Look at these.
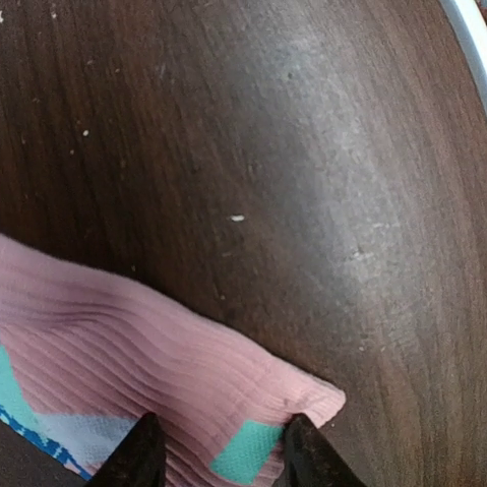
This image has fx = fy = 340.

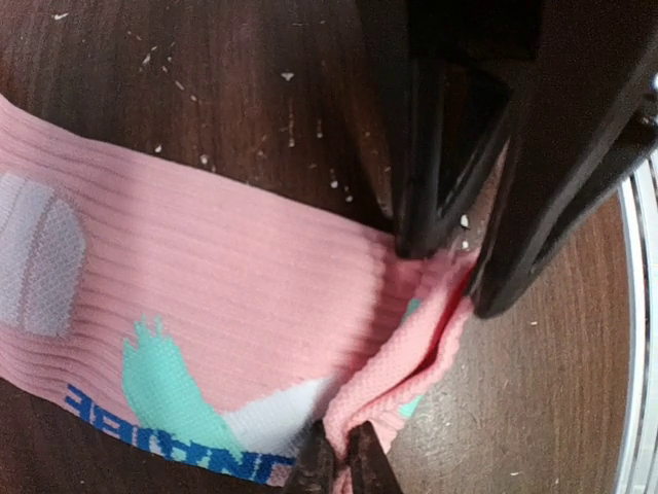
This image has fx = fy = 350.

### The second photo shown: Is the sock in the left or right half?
Left

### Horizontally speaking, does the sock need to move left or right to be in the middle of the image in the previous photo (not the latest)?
Right

